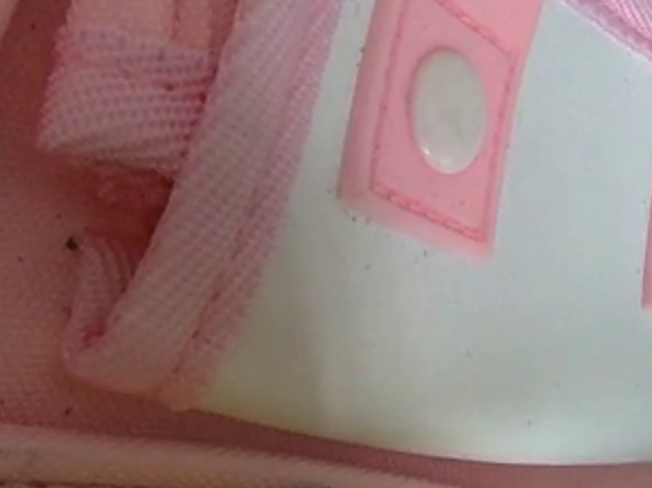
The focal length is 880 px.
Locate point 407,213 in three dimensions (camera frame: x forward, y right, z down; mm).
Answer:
(86, 8, -3)

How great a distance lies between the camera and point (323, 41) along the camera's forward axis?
8.0 centimetres

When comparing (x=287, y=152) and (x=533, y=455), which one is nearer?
(x=287, y=152)

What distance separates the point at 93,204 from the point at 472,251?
39 millimetres

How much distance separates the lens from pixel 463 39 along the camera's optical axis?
0.295ft

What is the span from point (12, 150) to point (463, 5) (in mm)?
47

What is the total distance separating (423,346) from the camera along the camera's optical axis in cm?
9.0

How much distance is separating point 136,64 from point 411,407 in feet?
0.14

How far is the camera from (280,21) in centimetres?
7.8

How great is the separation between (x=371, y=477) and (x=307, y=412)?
0.01 metres

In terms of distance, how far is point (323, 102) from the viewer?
0.263 feet

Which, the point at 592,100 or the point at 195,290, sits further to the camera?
the point at 592,100

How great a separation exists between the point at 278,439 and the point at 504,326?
27mm

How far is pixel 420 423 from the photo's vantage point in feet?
0.30

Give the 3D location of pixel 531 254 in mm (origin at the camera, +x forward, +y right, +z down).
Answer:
(99, 23, 1)

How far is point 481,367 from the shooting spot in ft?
0.31

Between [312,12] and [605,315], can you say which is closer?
[312,12]

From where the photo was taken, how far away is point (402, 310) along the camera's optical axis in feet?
0.29

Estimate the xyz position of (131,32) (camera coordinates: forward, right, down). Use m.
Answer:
(0.076, -0.017, -0.019)

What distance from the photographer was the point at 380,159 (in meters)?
0.08
